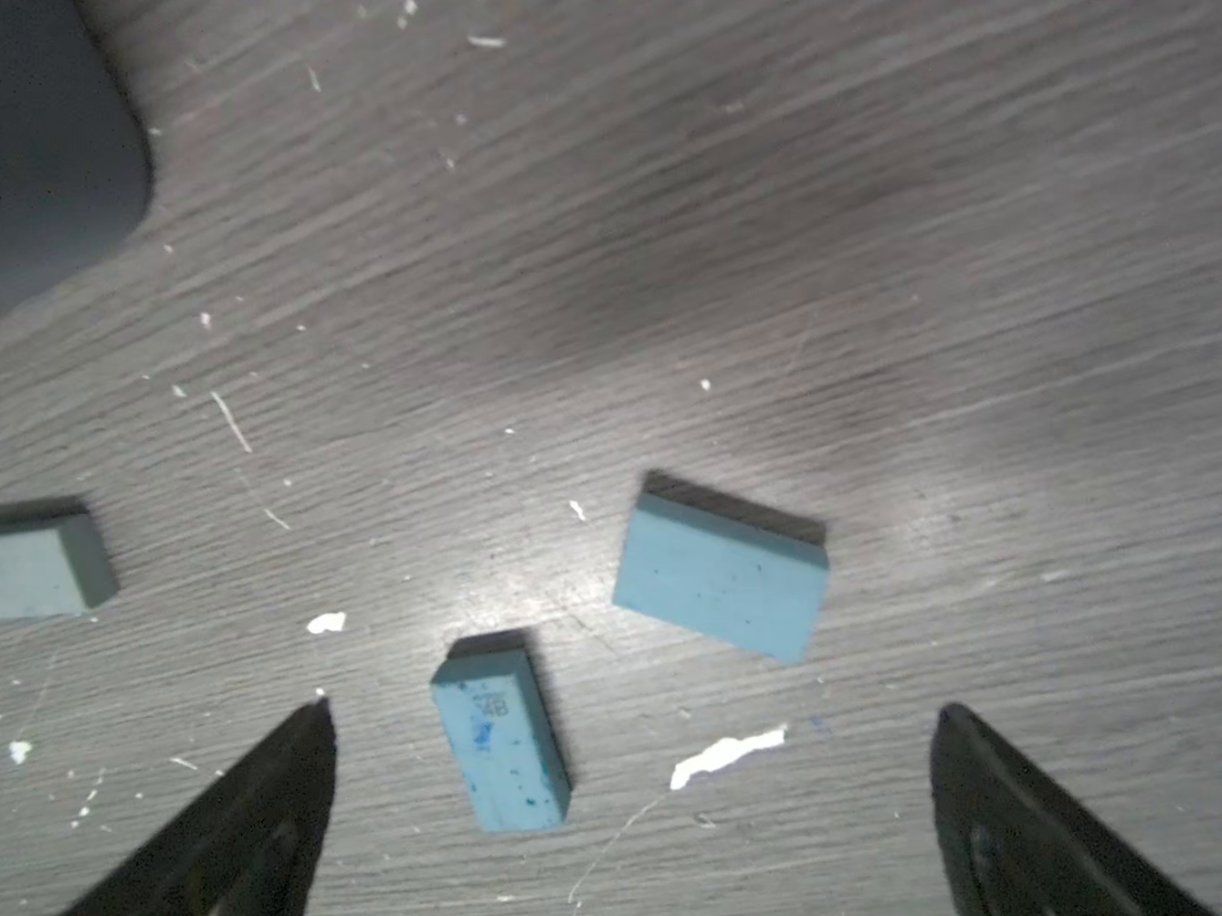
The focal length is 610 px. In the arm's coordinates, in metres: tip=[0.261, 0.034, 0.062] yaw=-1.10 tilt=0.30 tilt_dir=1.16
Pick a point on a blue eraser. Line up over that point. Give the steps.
Blue eraser: pixel (725, 578)
Where the gripper would land: (690, 575)
Error right in the image ≈ 0.008 m
Error up in the image ≈ 0.000 m
Image right, in the arm's axes = (cos(yaw), sin(yaw)) = (cos(-1.10), sin(-1.10)) = (0.454, -0.891)
Image up, in the arm's axes = (-sin(yaw), cos(yaw)) = (0.891, 0.454)
Move = error right × image right + error up × image up = 0.008 × (0.454, -0.891) + 0.000 × (0.891, 0.454) = (0.004, -0.007) m
New position = tip + move = (0.261, 0.034) + (0.004, -0.007) = (0.265, 0.027) m
Distance to move = √(0.004² + (-0.007)²) = 0.008 m
Already lined up (within 0.02 m)? 0.008 < 0.02, so yes
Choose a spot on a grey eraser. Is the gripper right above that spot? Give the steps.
Grey eraser: pixel (26, 571)
Where the gripper would land: (690, 575)
Error right in the image ≈ -0.192 m
Error up in the image ≈ -0.019 m
Image right, in the arm's axes = (cos(yaw), sin(yaw)) = (cos(-1.10), sin(-1.10)) = (0.454, -0.891)
Image up, in the arm's axes = (-sin(yaw), cos(yaw)) = (0.891, 0.454)
Move = error right × image right + error up × image up = -0.192 × (0.454, -0.891) + (-0.019) × (0.891, 0.454) = (-0.104, 0.162) m
New position = tip + move = (0.261, 0.034) + (-0.104, 0.162) = (0.157, 0.196) m
Distance to move = √((-0.104)² + 0.162²) = 0.193 m
Lined up (within 0.02 m)? 0.193 ≥ 0.02, so no
